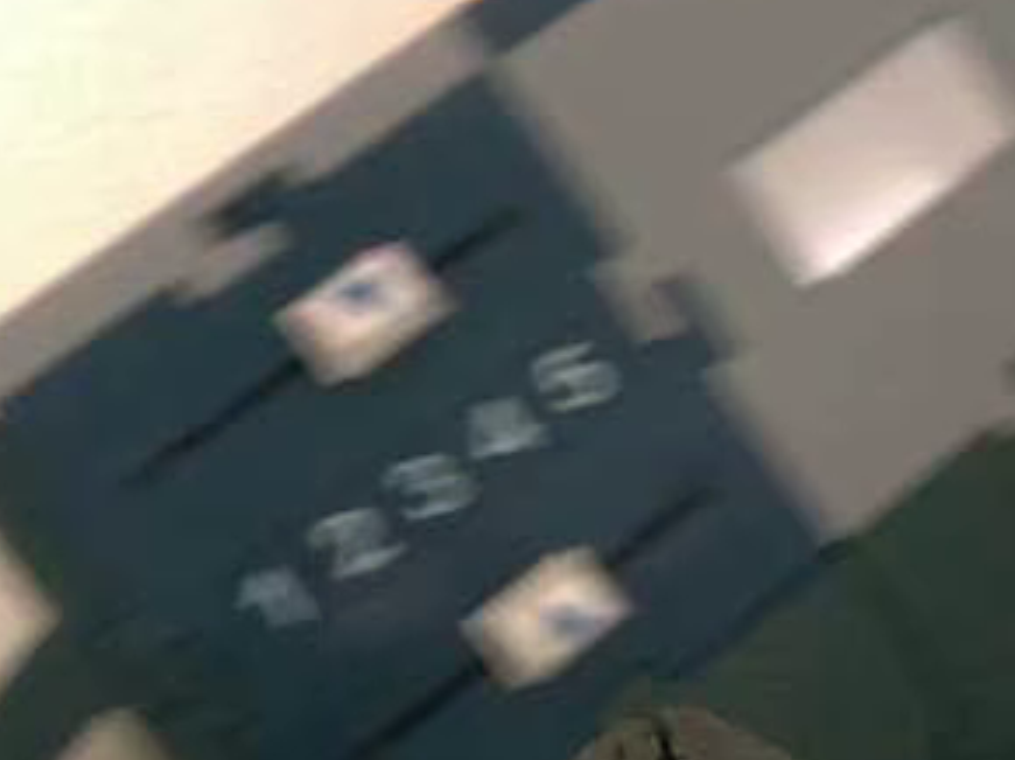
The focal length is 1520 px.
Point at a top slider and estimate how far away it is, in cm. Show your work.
Location: (362, 306)
Endpoints: (301, 358), (430, 267)
Size in the image = √((430 − 301)² + (358 − 267)²) = 158 px
Physical size ≈ 2.5 cm
Depth = focal length × physical size ÷ size in the image = 1520 × 2.5 ÷ 158 = 24.1 cm
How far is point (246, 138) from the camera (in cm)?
32.4
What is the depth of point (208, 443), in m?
0.236
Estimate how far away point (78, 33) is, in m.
0.319
